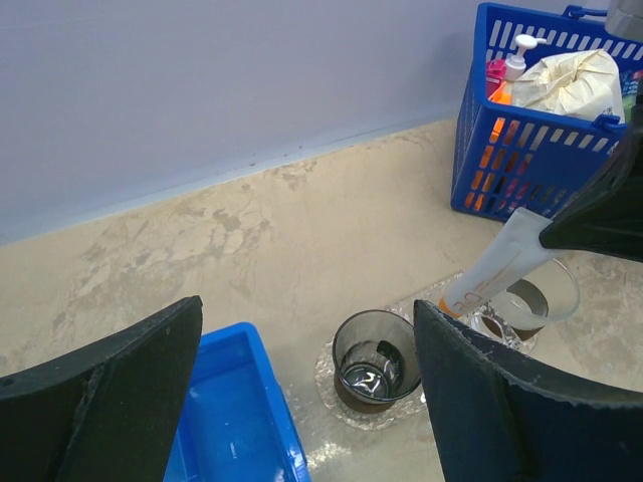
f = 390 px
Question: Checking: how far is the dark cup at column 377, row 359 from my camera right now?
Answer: 0.404 m

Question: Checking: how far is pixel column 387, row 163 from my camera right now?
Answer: 0.653 m

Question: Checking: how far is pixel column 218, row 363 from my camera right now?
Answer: 0.401 m

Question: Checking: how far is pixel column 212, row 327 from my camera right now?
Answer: 0.462 m

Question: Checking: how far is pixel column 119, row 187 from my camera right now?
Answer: 0.571 m

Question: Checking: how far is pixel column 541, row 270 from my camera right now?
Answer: 0.424 m

